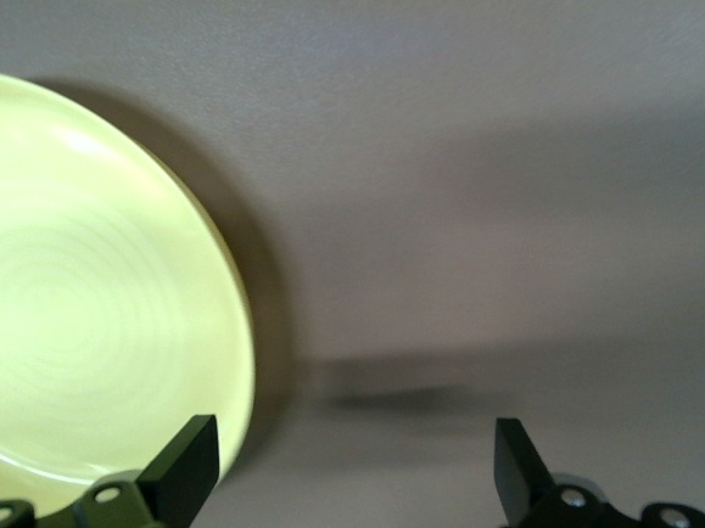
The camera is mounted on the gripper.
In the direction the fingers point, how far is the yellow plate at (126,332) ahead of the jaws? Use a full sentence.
Only counting the approach direction, the yellow plate at (126,332) is forward of the fingertip plane by 1.0 in.
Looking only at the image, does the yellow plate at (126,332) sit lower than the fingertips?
No.
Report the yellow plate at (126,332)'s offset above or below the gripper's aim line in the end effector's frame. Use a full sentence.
For the arm to point straight at the yellow plate at (126,332), its up/down shift in the gripper's own frame is 1.1 in up.
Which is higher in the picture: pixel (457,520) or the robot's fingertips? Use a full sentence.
In the picture, the robot's fingertips appear higher than pixel (457,520).
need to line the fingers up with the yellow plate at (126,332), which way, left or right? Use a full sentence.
To line up with the yellow plate at (126,332), the gripper must shift left.
